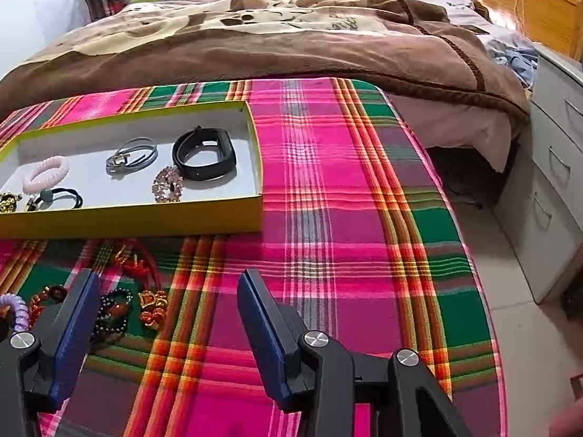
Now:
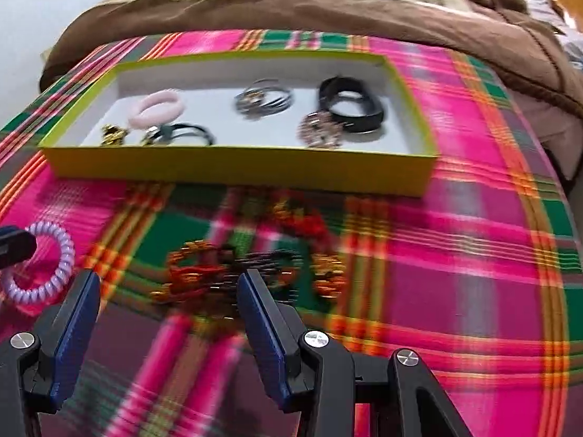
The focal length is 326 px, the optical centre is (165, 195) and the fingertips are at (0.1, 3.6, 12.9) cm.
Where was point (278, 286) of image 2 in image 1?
[110, 318]
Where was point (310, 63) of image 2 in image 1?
[178, 118]
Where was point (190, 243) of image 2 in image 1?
[48, 288]
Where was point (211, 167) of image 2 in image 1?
[76, 224]
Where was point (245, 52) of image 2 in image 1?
[127, 114]
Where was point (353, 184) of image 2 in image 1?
[193, 228]
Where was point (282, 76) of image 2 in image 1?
[152, 133]
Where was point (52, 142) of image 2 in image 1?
out of view
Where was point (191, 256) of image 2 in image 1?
[48, 298]
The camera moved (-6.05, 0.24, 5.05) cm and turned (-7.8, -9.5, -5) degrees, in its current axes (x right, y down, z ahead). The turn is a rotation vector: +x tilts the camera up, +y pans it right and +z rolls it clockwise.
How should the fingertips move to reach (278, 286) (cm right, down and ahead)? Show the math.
Same point in image 1: (110, 318)
Lens distortion: too large to triangulate
Depth ≈ 14.4 cm
Right of the camera ≈ 5.3 cm
Down from the camera ≈ 4.3 cm
Offset = (right, down, depth) − fingertips = (5.3, 4.3, 14.4) − (0.1, 3.6, 12.9) = (5.2, 0.7, 1.5) cm
Between the fingers? no
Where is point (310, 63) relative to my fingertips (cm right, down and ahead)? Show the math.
Same point in image 1: (178, 118)
Lens distortion: too large to triangulate
Depth ≈ 26.2 cm
Right of the camera ≈ 13.3 cm
Down from the camera ≈ -12.3 cm
Offset = (right, down, depth) − fingertips = (13.3, -12.3, 26.2) − (0.1, 3.6, 12.9) = (13.2, -15.9, 13.3) cm
Between the fingers? no
